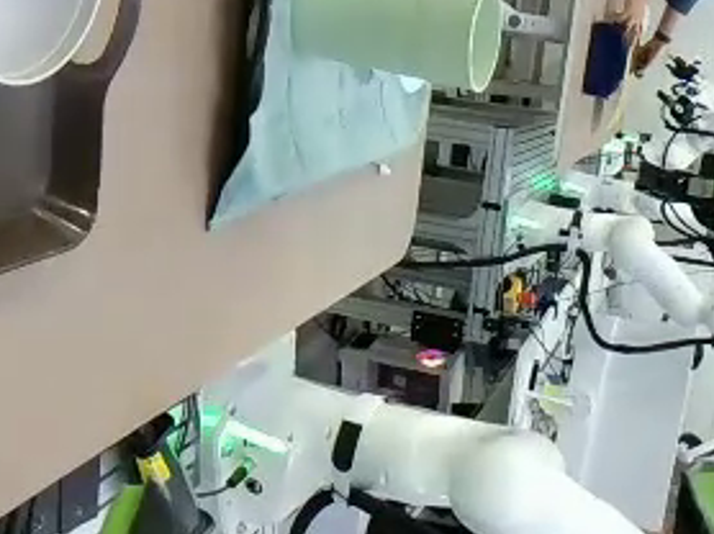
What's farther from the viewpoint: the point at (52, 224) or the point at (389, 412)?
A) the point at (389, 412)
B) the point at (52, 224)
A

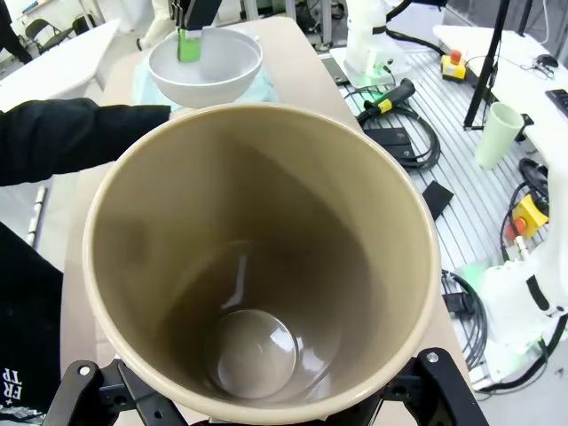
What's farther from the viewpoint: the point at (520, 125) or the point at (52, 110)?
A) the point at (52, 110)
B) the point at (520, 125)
B

